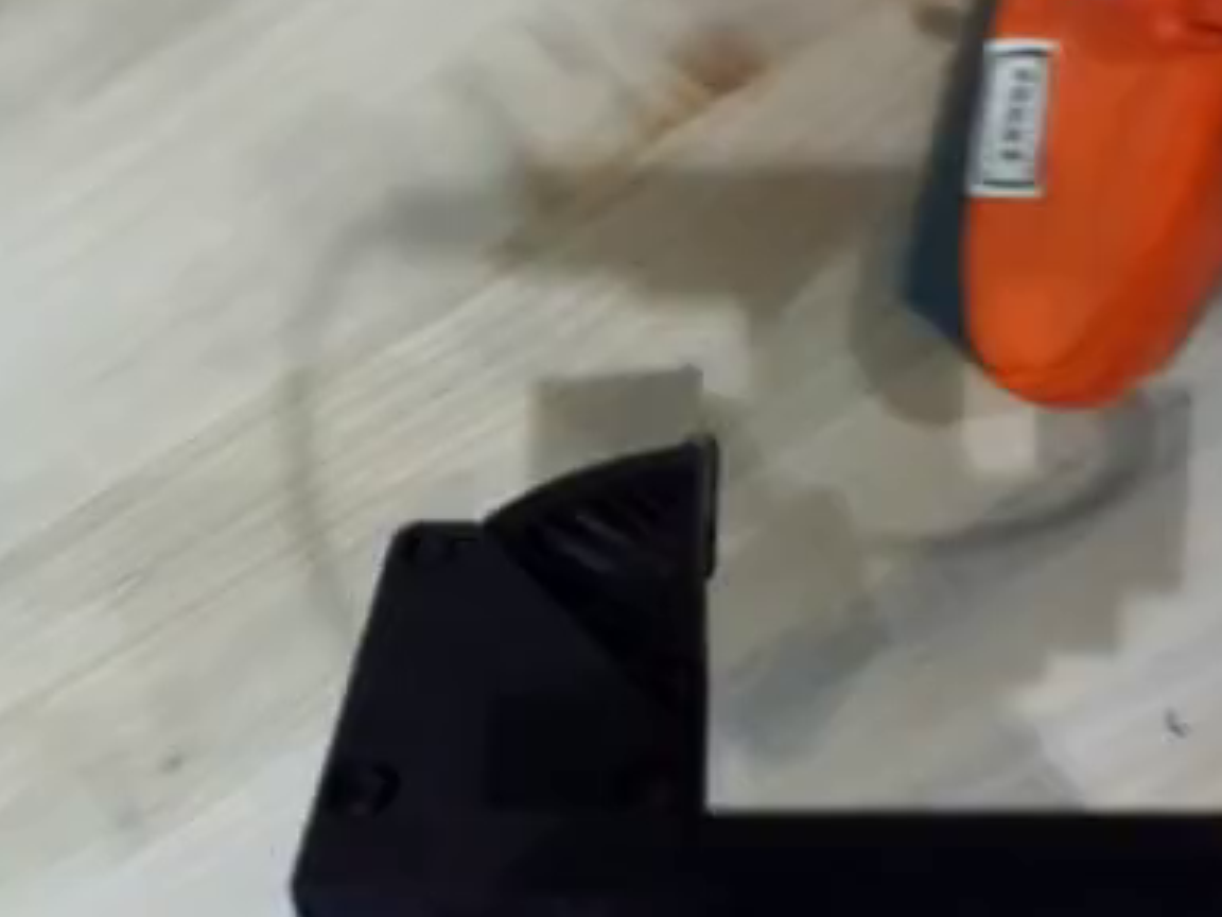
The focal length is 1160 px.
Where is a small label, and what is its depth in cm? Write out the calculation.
Pixel: (1007, 148)
Edges: (1004, 195), (1018, 43)
Size in the image = √((1018 - 1004)² + (195 - 43)²) = 153 px
Real size ≈ 3.7 cm
Distance = focal length × real size / size in the image = 1160 × 3.7 / 153 = 28.1 cm
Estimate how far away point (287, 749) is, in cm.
32.8
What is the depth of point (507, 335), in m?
0.33
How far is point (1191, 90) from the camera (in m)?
0.24
